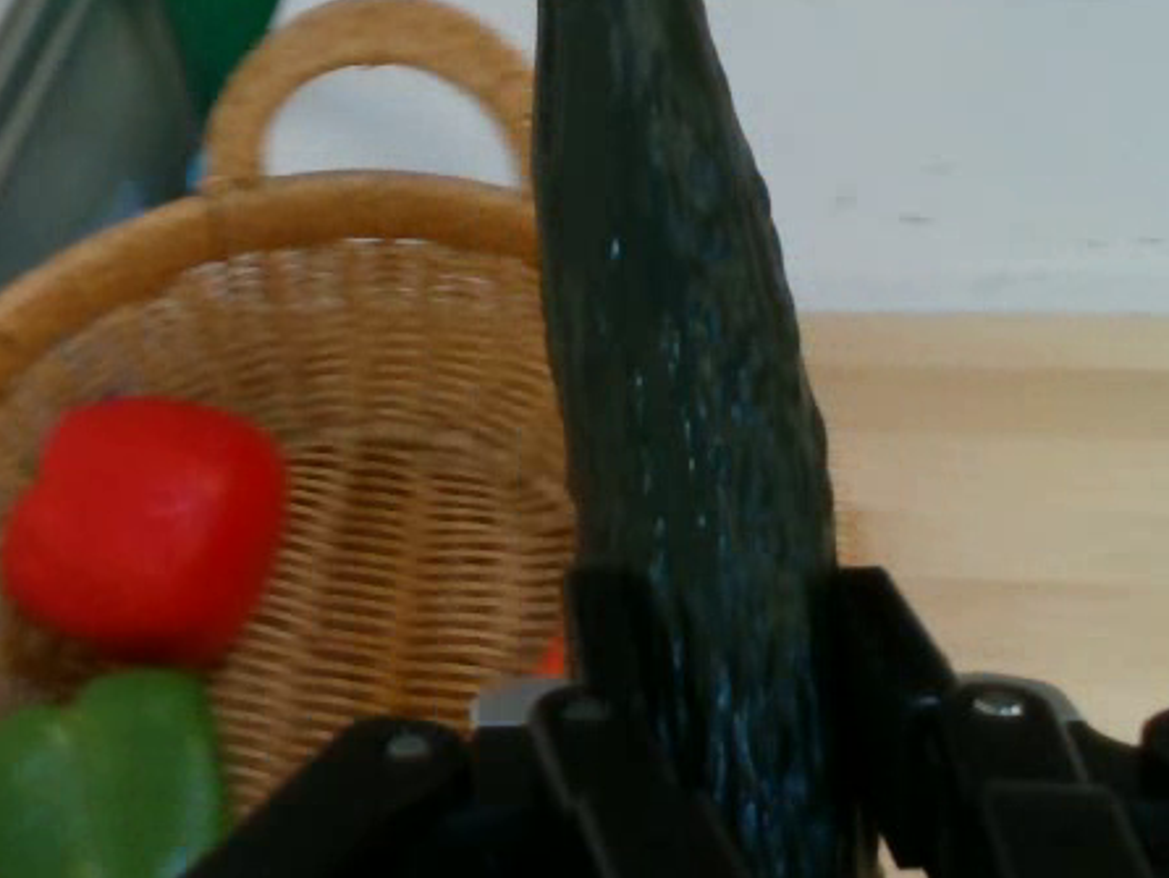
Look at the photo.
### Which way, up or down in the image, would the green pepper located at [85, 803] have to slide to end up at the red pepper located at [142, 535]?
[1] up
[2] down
1

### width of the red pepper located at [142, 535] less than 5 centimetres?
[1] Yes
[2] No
2

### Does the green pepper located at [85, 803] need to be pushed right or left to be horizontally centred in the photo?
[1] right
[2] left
1

